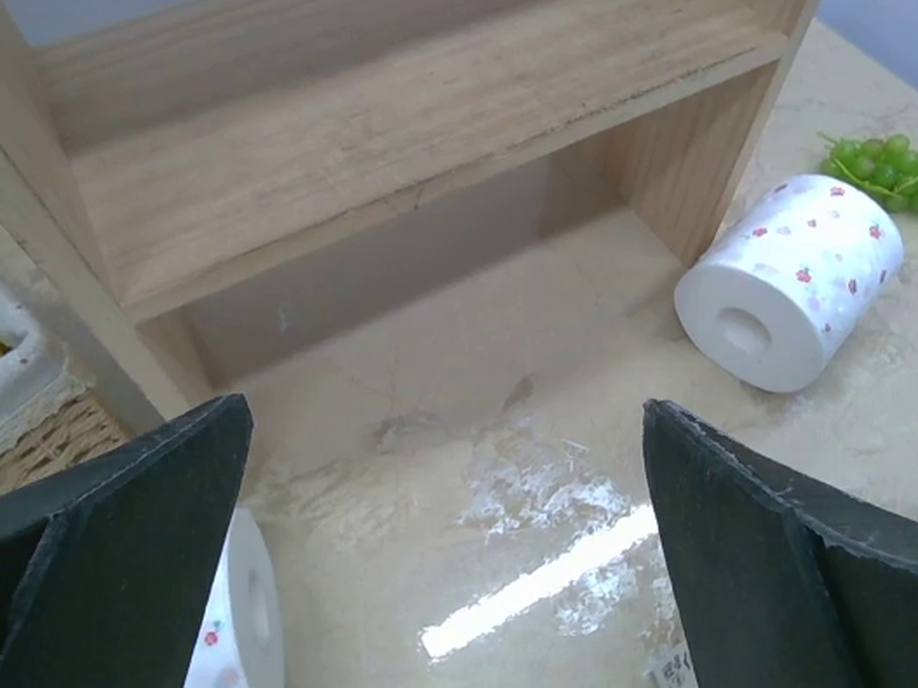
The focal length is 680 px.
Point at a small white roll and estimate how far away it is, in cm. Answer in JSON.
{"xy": [789, 303], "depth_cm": 41.7}
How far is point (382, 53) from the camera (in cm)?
36.6
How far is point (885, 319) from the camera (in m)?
0.532
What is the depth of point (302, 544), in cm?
42.6
